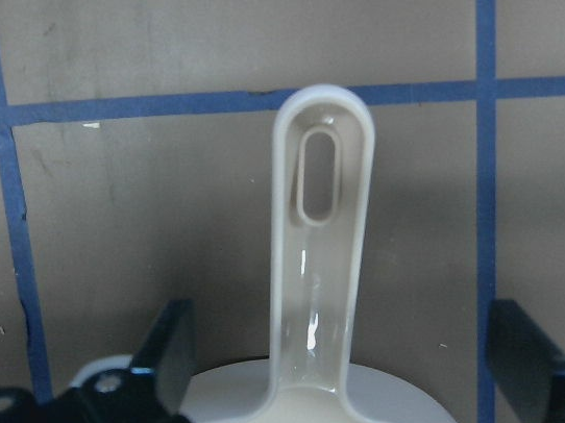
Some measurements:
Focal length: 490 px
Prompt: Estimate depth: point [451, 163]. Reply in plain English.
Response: That's 23.8 cm.

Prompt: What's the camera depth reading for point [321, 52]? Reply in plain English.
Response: It's roughly 23.1 cm from the lens.

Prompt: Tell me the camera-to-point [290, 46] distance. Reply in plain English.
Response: It's roughly 23.1 cm from the lens.

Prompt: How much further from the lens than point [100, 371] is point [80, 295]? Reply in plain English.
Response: That's about 15.4 cm.

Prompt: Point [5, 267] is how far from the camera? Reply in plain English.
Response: Approximately 25.3 cm.

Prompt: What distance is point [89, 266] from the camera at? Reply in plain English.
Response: 25.2 cm or so.

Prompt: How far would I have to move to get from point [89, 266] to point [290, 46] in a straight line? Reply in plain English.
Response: approx 14.9 cm

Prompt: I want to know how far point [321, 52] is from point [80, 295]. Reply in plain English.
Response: roughly 17.2 cm

